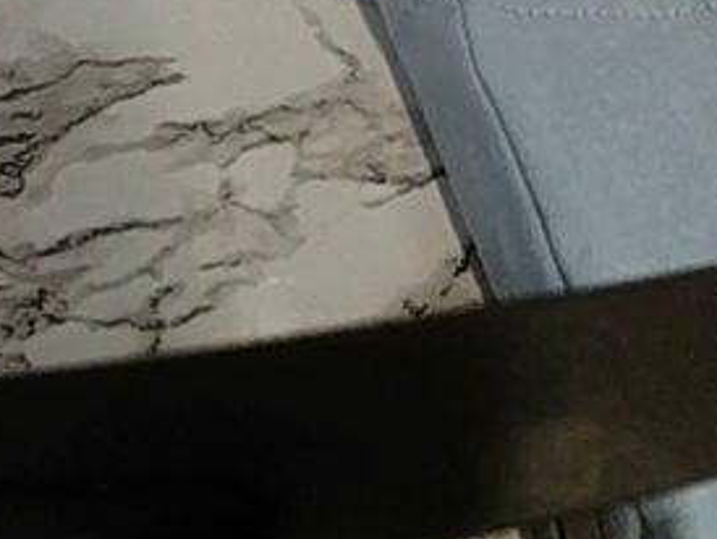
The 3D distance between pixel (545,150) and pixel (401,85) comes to 0.9 inches.
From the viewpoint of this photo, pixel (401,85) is 5.1 inches away.
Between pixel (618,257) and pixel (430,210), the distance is 1.1 inches.
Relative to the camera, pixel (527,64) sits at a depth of 5.1 inches.
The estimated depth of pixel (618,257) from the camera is 4.8 inches.
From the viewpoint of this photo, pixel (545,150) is 5.0 inches away.
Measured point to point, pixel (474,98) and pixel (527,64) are 0.4 inches apart.
